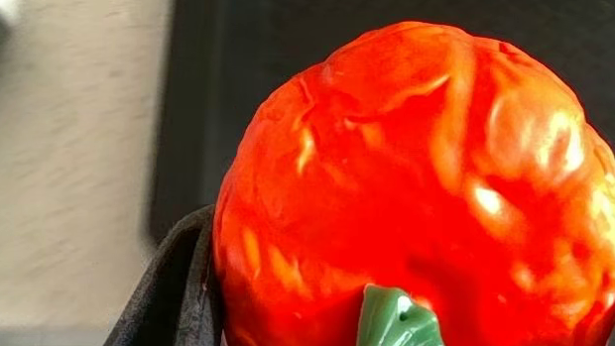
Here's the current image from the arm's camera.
- How much distance lies between the spot at pixel (x=399, y=186) and the spot at pixel (x=374, y=185), point to point (centimetres)?
- 0.4 centimetres
- Is a beige counter in the frame?
- yes
